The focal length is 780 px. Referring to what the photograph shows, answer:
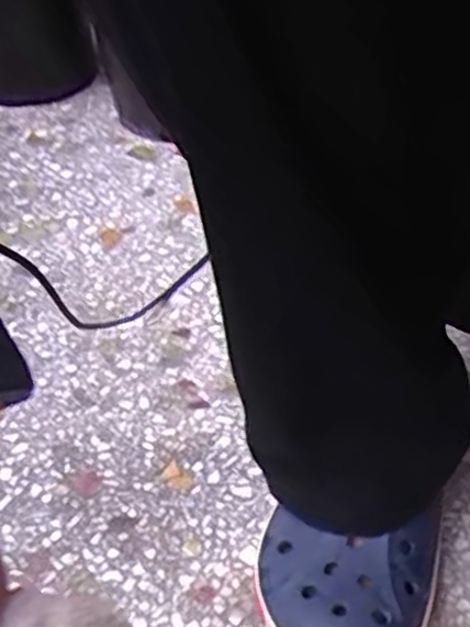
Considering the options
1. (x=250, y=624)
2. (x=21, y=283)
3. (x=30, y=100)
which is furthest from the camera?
(x=30, y=100)

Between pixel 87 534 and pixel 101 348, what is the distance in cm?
18.2

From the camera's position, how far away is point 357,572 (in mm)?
450

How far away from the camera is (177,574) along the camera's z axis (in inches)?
20.56

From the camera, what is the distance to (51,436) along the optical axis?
612 millimetres

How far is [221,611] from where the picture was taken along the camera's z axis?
50.2cm

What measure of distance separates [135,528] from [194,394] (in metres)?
0.130

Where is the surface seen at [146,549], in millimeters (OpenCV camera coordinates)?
(-62, 164, 536)

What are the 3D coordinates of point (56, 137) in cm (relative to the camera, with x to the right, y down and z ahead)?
(-19.4, -19.0, 90.6)

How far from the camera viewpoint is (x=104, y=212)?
811mm

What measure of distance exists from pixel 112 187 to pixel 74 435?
0.320 m

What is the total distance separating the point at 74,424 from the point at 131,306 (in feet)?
0.444

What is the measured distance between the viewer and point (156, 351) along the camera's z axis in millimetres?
674

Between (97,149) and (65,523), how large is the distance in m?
0.467

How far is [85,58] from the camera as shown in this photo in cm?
96.1

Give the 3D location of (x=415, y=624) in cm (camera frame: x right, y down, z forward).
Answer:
(10.5, 18.2, 43.5)

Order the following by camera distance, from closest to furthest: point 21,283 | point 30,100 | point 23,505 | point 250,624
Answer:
point 250,624
point 23,505
point 21,283
point 30,100

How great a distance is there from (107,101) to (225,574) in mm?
616

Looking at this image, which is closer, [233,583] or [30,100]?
[233,583]

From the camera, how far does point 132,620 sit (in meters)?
0.499

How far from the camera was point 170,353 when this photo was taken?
2.209 feet

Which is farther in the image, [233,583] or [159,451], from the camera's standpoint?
[159,451]
